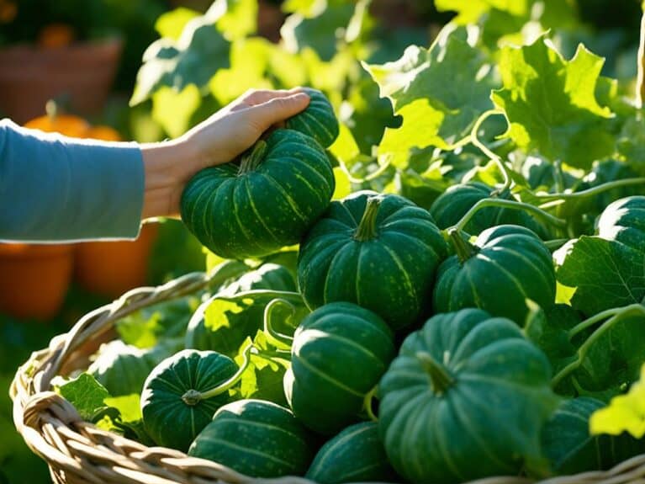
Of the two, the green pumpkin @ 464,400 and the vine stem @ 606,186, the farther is the vine stem.
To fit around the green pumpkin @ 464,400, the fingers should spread 0.5 ft.
